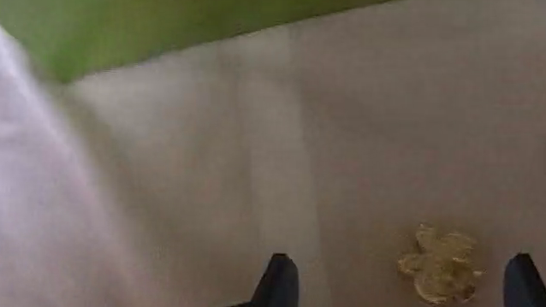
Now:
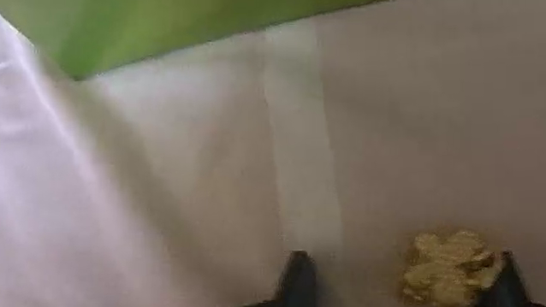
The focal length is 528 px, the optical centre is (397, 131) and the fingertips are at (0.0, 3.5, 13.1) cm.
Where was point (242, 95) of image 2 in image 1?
[224, 99]
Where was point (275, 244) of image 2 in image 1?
[256, 240]
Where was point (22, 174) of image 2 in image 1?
[15, 176]
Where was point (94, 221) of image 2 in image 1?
[87, 218]
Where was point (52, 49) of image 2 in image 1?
[42, 55]
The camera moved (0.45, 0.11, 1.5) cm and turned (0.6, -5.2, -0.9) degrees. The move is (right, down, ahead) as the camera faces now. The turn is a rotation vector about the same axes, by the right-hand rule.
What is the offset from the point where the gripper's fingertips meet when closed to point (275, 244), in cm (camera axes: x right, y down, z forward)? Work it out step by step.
Same point in image 1: (256, 240)
Lens distortion: small
Corrected for the turn = (256, 240) rotated by (-0.6, 5.2, 0.9) degrees = (304, 242)
Parallax in x = 304 - 275 = 29 px
Pixels from centre = 304 - 397 = -93 px
Depth = (focal length * move right - pixels from centre * move ahead) / parallax = (528 * 0.45 - (-93) * 1.5) / 29 = (237.6 - (-139.5)) / 29 = 377.1 / 29 = 13.0 cm
Right of the camera: about -3.1 cm
Down from the camera: about 2.9 cm
From the fingertips = (right, down, depth) - fingertips = (-3.1, 2.9, 13.0) - (0.0, 3.5, 13.1) = (-3.1, -0.6, -0.1) cm
Between the fingers? maybe
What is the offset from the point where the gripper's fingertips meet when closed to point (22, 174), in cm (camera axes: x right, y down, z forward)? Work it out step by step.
Same point in image 1: (15, 176)
Lens distortion: too large to triangulate
Estimated depth: about 12.9 cm
Right of the camera: about -11.3 cm
Down from the camera: about 1.3 cm
From the fingertips = (right, down, depth) - fingertips = (-11.3, 1.3, 12.9) - (0.0, 3.5, 13.1) = (-11.3, -2.2, -0.2) cm
Between the fingers? no
